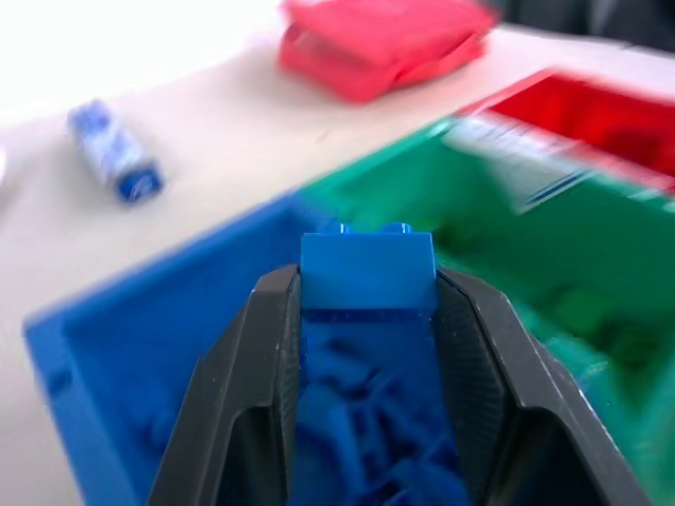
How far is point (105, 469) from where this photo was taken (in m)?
0.110

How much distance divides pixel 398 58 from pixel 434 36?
41 millimetres

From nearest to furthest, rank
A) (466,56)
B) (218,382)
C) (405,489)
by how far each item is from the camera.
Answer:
(218,382) < (405,489) < (466,56)

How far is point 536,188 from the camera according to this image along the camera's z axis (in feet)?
0.738

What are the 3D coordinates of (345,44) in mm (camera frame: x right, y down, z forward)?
(9, -226, 443)

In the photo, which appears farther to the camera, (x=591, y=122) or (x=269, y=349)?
(x=591, y=122)

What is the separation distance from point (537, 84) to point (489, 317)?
285mm

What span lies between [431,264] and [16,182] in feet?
1.331

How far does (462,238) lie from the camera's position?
26.3cm

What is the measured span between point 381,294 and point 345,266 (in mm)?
10

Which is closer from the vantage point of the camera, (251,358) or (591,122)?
(251,358)

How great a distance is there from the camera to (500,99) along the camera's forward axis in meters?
0.272

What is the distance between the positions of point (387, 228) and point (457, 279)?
0.026m

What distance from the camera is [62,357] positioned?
13.7 centimetres

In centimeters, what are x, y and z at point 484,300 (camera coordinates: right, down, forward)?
(2.6, 0.8, 7.2)

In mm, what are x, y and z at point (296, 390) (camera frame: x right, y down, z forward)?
(-7, 25, 76)

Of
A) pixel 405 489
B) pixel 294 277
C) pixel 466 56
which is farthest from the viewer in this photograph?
pixel 466 56

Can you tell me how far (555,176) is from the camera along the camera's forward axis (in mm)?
218

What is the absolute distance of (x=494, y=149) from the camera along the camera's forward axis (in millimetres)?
228

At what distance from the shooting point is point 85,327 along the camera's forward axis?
152 mm

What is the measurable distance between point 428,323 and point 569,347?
0.220 ft

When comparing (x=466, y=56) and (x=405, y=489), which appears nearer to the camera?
(x=405, y=489)

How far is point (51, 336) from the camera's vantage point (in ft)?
0.468
